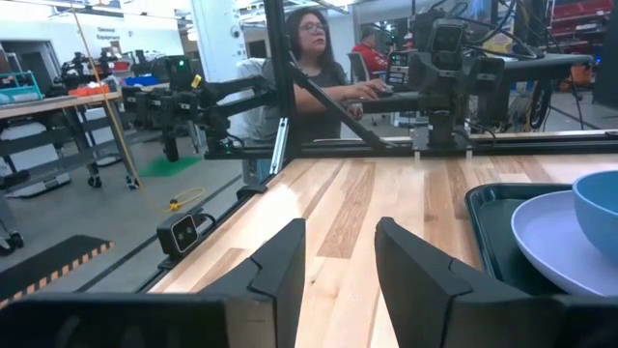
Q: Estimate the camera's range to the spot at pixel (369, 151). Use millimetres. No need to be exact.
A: 764 mm.
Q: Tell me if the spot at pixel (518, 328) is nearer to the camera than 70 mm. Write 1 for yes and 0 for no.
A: 1
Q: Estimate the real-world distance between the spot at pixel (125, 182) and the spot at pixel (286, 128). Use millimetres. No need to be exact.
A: 3601 mm.
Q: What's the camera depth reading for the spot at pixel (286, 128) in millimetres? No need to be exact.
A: 784 mm.
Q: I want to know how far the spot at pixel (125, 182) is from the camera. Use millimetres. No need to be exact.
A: 3681 mm.
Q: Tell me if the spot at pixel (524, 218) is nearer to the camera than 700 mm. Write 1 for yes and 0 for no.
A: 1
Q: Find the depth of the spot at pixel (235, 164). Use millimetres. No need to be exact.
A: 3783 mm.
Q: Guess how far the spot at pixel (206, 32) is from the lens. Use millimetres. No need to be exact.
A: 4621 mm.
